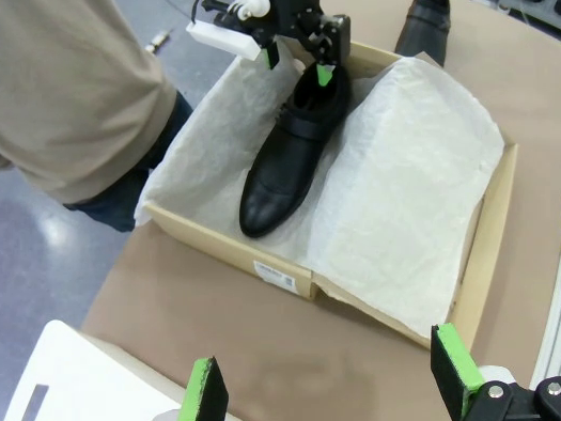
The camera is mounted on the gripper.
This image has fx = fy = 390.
Distance, pixel (287, 167) to pixel (118, 30)?
[A] 0.197 metres
[B] 0.353 metres
B
Distance, pixel (392, 274) to pixel (460, 156)?
[A] 0.112 metres
[B] 0.202 metres
[C] 0.367 metres
B
Distance, pixel (86, 153) to pixel (365, 327)?
[A] 0.294 metres
[B] 0.526 metres
B
how far away is pixel (460, 156) from the camera in this shot
[A] 0.174 metres
[B] 0.103 metres
[C] 0.492 metres
[D] 0.293 metres
C
Judge whether pixel (118, 30) lies more than 0.3 metres away from the camera.
[A] Yes
[B] No
A
For this image, determine the depth of pixel (392, 274).
[A] 0.700 metres
[B] 1.161 metres
[C] 0.422 metres
[D] 1.925 metres
C
